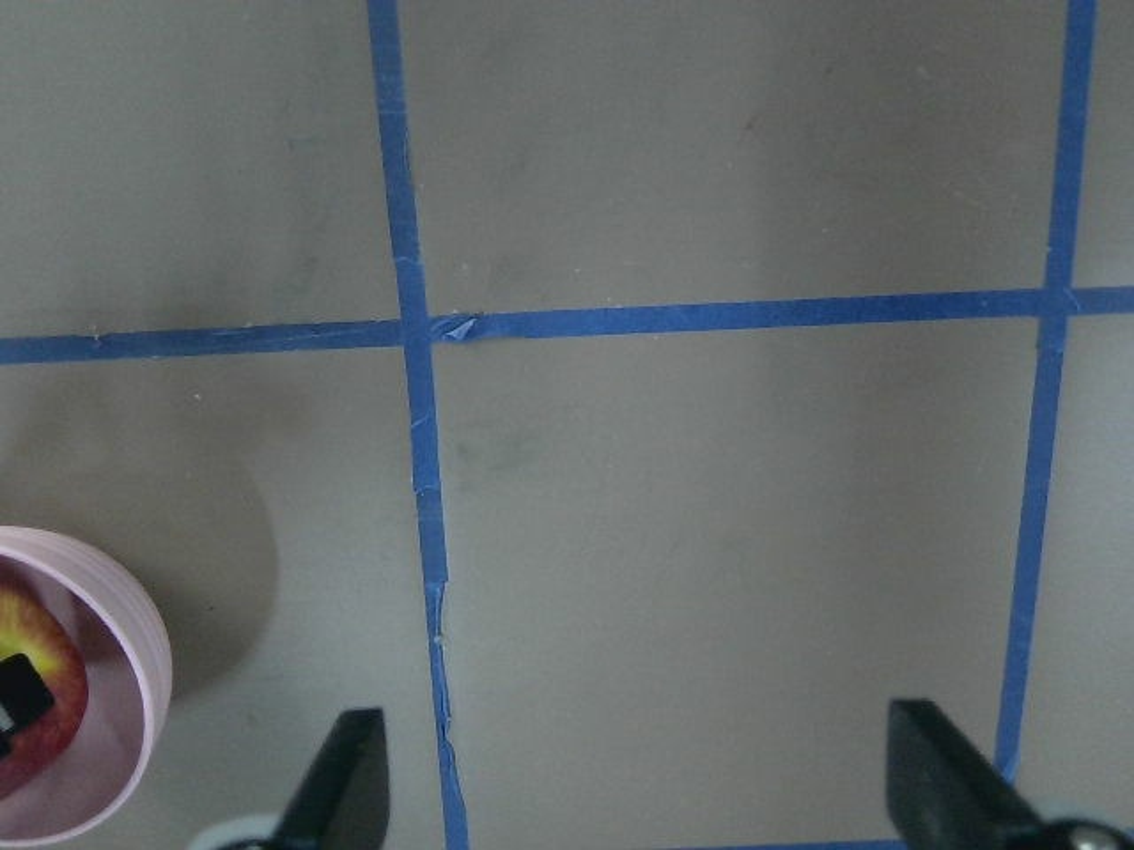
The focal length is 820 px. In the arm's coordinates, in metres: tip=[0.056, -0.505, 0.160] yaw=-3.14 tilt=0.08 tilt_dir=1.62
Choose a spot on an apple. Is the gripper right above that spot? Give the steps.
Apple: pixel (32, 633)
Going straight down, the gripper lands at: (603, 502)
Offset right in the picture ≈ -0.196 m
Offset up in the picture ≈ -0.030 m
Picture right, in the arm's axes = (cos(yaw), sin(yaw)) = (cos(-3.14), sin(-3.14)) = (-1.000, -0.002)
Picture up, in the arm's axes = (-sin(yaw), cos(yaw)) = (0.002, -1.000)
Move = offset right × picture right + offset up × picture up = -0.196 × (-1.000, -0.002) + (-0.030) × (0.002, -1.000) = (0.196, 0.030) m
Target = tip + move = (0.056, -0.505) + (0.196, 0.030) = (0.252, -0.475) m
Distance to move = √(0.196² + 0.030²) = 0.198 m
Lined up (within 0.02 m)? 0.198 ≥ 0.02, so no
